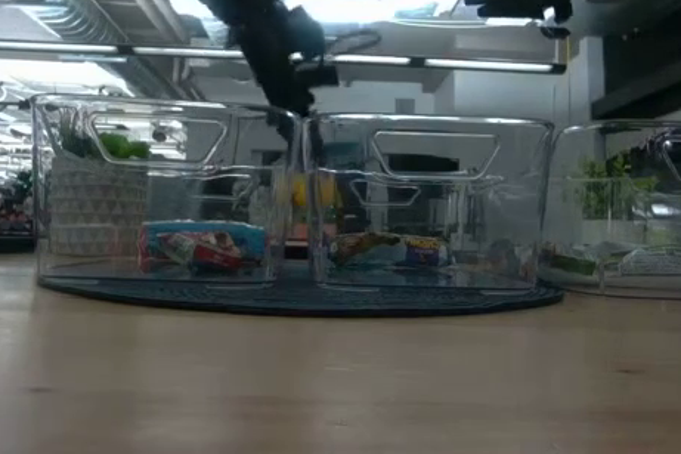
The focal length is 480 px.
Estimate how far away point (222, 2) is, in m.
0.649
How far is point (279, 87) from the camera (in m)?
0.684
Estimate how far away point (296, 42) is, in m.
0.712
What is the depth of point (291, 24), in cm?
71.0
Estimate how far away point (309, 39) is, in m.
0.732
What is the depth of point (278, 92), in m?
0.686
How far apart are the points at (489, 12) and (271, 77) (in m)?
0.300
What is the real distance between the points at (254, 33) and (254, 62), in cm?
4.0
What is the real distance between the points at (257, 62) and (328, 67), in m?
0.100
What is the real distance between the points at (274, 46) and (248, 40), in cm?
3.6
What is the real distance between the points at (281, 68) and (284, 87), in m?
0.027
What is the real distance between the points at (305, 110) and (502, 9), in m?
0.275
